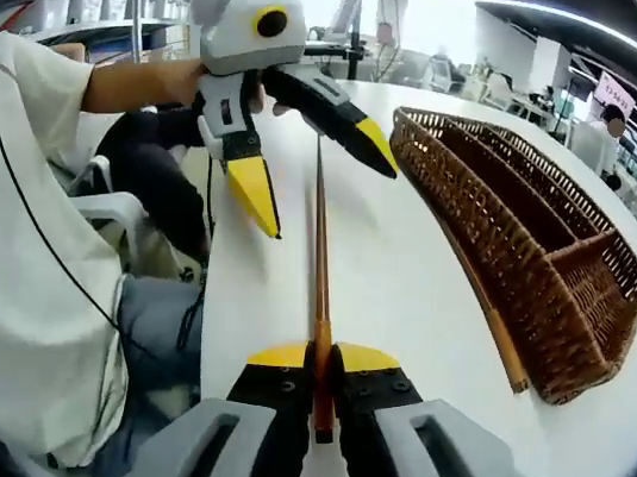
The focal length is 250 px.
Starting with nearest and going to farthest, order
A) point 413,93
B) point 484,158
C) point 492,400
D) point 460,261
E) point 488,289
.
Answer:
point 492,400 → point 488,289 → point 460,261 → point 484,158 → point 413,93

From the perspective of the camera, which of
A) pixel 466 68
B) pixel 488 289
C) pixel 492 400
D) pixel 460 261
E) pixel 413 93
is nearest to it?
pixel 492 400

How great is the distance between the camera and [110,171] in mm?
548

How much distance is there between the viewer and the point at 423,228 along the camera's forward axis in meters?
0.199

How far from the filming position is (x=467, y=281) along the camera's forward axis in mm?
161

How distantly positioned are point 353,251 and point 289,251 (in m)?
0.044

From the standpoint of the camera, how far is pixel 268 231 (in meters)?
0.131

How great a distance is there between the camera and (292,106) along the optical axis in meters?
0.179

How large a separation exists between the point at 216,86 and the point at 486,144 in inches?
14.30

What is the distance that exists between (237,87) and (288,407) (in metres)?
0.180

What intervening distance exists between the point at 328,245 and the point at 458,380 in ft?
0.411

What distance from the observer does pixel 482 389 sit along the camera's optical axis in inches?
4.07

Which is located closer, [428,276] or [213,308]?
[213,308]

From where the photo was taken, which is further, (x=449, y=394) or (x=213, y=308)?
(x=213, y=308)

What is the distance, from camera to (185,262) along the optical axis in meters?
0.962

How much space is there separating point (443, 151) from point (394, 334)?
161mm

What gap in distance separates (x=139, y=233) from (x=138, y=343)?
0.240m

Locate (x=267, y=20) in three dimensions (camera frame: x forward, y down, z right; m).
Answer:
(0.114, -0.139, -0.033)

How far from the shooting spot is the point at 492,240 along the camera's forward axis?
0.149 metres

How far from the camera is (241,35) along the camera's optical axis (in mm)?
115

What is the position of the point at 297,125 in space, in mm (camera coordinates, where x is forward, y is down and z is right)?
(348, -167, -32)

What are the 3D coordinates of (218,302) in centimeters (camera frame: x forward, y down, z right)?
(14.0, 3.9, -6.0)

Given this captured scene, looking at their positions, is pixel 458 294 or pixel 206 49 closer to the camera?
pixel 206 49
